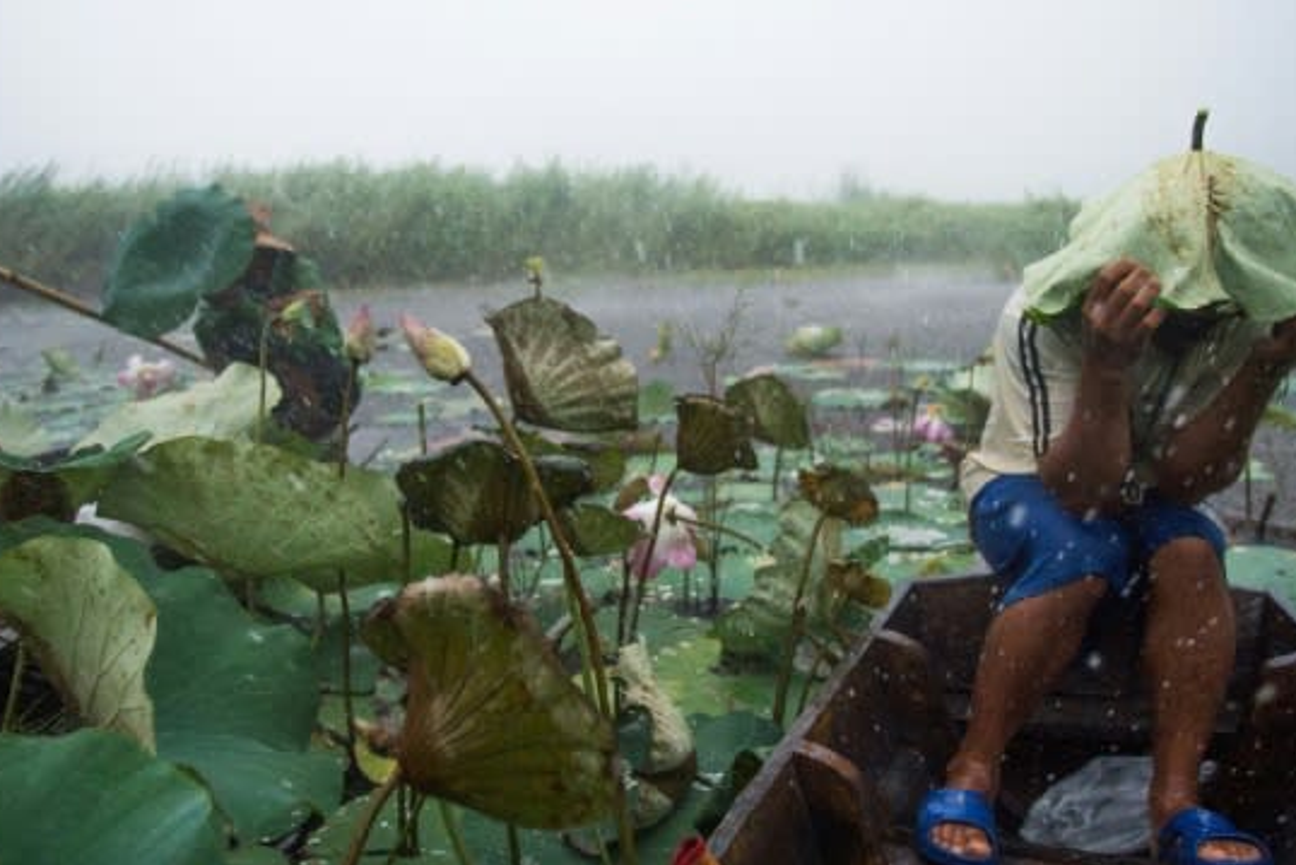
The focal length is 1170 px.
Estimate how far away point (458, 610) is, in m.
0.916
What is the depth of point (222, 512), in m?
1.470
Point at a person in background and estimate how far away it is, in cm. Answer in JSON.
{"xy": [1140, 463], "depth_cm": 194.2}
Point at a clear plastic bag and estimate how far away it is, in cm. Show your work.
Location: (1094, 808)
Opposite edges: (1022, 834), (1145, 791)
Size in the image = sqrt((1145 - 1022)**2 + (834 - 791)**2) = 130 px
Real size ~ 21.4 cm
Distance from the camera = focal length * real size / size in the image = 1170 * 21.4 / 130 = 192.6 cm
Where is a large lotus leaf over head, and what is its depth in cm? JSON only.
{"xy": [1222, 242], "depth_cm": 158.5}
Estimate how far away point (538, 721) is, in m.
0.927
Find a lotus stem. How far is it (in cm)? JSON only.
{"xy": [579, 613], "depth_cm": 121.0}
